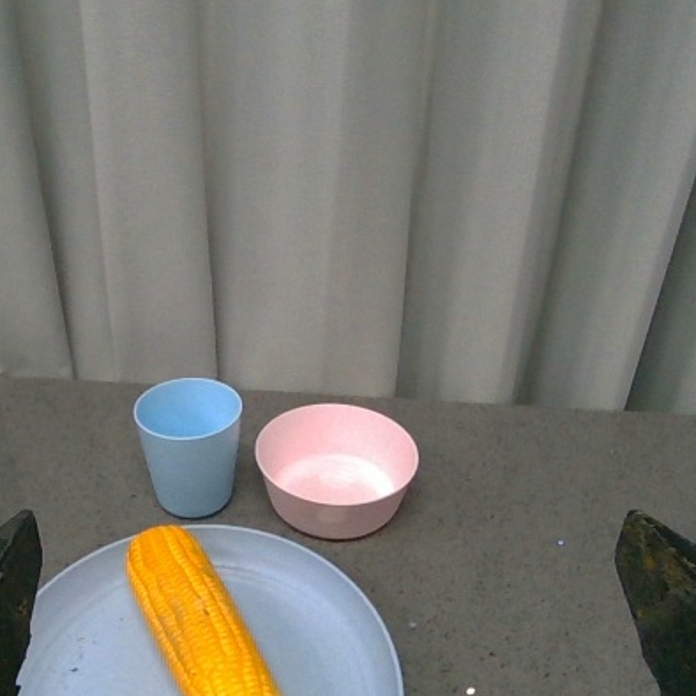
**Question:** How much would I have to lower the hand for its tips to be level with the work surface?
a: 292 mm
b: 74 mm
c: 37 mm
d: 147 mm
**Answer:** a

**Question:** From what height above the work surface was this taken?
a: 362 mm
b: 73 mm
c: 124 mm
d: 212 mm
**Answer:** a

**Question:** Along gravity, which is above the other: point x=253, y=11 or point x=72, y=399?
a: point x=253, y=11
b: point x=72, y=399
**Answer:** a

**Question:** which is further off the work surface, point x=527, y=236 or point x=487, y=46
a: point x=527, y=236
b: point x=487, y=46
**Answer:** b

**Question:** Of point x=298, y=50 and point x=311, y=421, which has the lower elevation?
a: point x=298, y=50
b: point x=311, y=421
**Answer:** b

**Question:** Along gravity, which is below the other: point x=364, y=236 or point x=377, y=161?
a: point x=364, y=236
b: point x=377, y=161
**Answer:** a

